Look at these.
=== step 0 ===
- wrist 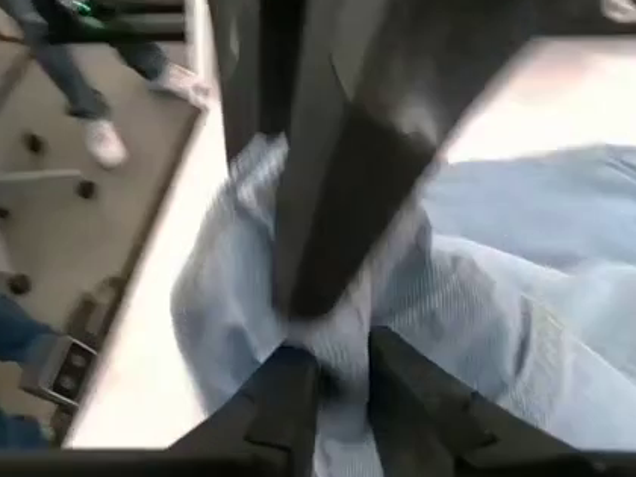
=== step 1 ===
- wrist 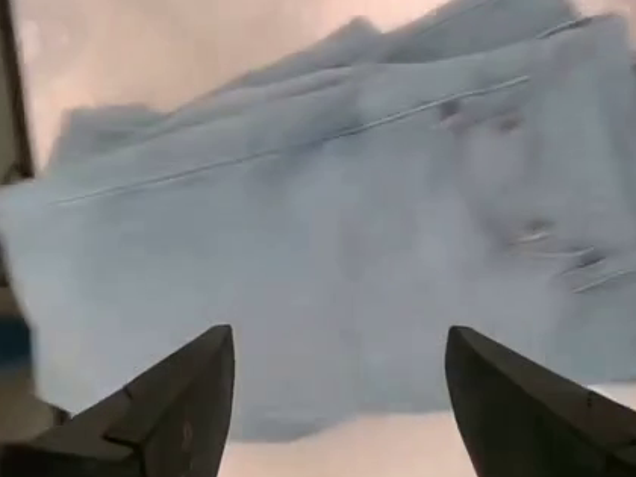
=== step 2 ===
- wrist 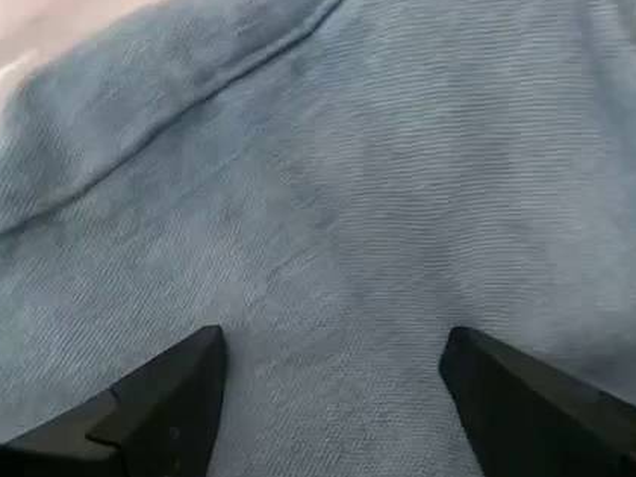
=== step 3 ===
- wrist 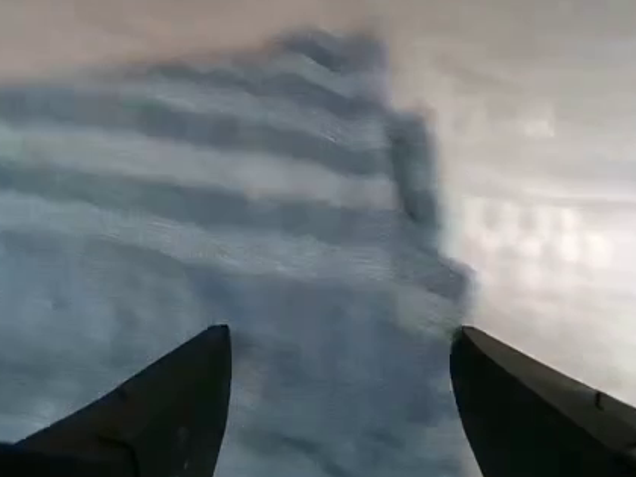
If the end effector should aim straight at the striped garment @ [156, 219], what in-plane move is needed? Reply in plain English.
Translate 5.0 centimeters left and 2.0 centimeters up.
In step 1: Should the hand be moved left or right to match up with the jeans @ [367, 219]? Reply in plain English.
For the jeans @ [367, 219], it's right.
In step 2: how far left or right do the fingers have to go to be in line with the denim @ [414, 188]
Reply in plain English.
My estimate is 1.7 centimeters right.
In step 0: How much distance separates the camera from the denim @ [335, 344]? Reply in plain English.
Looks like 9.4 centimeters.
